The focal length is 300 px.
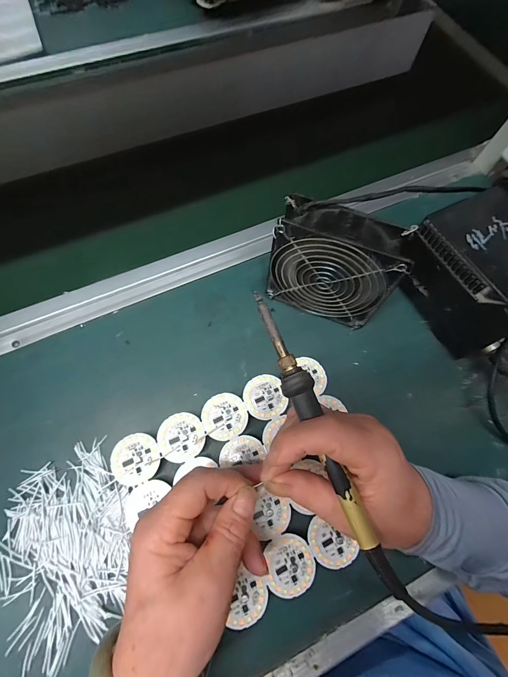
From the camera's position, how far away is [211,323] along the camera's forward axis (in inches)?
13.52

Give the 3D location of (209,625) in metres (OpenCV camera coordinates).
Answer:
(-0.024, 0.155, 0.160)

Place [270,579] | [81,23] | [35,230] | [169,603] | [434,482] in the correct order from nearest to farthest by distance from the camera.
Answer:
[169,603] → [434,482] → [270,579] → [35,230] → [81,23]

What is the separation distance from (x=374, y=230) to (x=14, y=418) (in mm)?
394

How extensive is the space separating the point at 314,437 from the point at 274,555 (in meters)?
0.150

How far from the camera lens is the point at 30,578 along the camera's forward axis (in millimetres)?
255

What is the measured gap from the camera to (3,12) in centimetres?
53.0

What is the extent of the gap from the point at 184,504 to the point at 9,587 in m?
0.210

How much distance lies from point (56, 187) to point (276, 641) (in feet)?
2.064

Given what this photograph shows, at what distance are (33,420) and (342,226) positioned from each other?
355 mm

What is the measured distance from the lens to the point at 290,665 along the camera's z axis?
0.790ft

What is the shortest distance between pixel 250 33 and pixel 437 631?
0.926 meters

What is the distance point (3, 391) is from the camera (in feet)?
1.025

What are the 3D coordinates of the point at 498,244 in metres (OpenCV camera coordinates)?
(0.237, -0.091, 0.286)

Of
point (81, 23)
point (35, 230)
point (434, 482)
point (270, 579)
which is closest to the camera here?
point (434, 482)

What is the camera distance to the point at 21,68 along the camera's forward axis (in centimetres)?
49.0

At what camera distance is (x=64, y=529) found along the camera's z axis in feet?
0.879

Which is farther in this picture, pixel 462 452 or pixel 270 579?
pixel 462 452

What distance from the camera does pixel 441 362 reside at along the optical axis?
0.335 m

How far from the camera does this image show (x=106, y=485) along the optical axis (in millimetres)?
279

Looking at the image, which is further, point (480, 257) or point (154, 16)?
point (154, 16)

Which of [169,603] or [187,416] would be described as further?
[187,416]

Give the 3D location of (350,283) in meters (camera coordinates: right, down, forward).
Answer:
(0.092, -0.052, 0.283)
